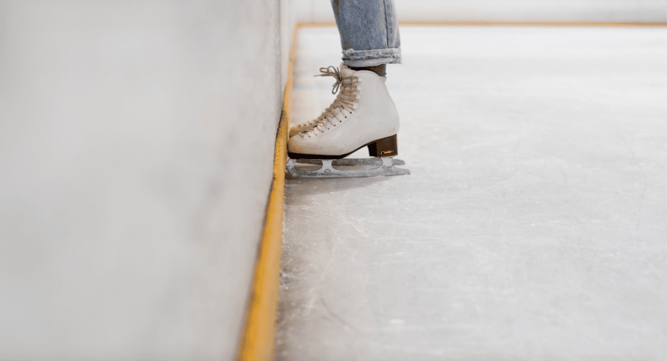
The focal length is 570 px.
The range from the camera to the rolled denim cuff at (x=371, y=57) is 1.2 m.
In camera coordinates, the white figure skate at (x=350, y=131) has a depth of 1.2 m.
